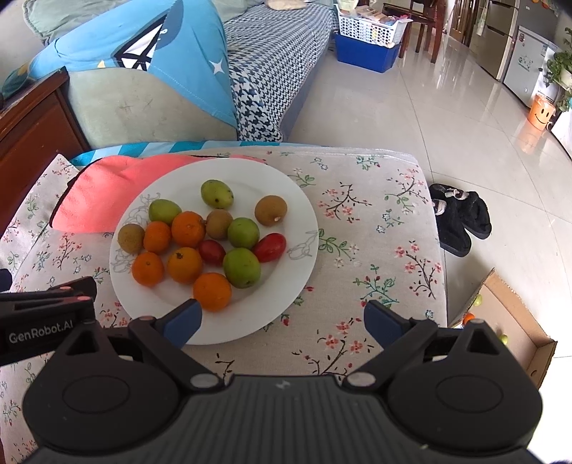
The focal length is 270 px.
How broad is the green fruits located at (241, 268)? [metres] About 0.029 m, judging by the image.
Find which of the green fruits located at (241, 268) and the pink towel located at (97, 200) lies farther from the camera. The pink towel, it's more distant.
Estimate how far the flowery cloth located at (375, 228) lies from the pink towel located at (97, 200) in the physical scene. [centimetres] The distance is about 32.7 cm.
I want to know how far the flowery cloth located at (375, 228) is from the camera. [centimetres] 26.2 cm from the camera.
